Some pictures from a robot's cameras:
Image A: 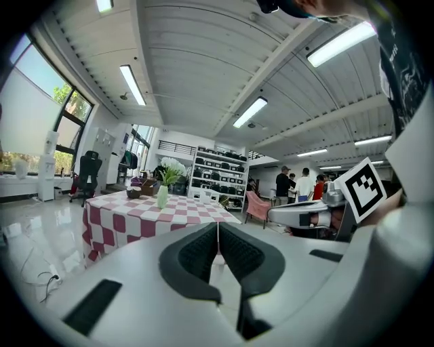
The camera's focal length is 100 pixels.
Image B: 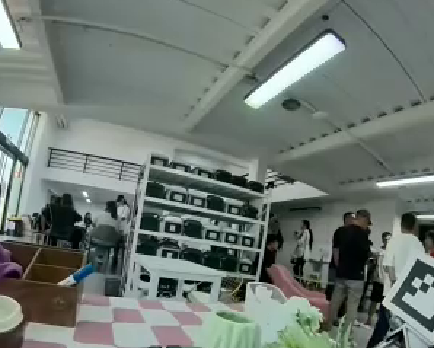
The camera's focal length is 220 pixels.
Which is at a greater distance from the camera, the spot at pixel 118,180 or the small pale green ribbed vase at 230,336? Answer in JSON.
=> {"result": "spot at pixel 118,180"}
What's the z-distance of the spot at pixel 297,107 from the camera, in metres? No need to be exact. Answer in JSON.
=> {"result_m": 2.4}
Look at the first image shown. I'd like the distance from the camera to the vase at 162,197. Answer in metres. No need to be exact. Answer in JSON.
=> {"result_m": 0.5}
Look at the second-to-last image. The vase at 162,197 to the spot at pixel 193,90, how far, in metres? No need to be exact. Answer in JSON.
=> {"result_m": 2.5}
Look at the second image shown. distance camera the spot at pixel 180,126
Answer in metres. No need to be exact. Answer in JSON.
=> {"result_m": 3.6}
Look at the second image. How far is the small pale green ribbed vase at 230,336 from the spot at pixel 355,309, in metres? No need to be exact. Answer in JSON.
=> {"result_m": 3.1}
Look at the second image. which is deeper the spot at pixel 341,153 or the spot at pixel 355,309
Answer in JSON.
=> {"result": "spot at pixel 341,153"}
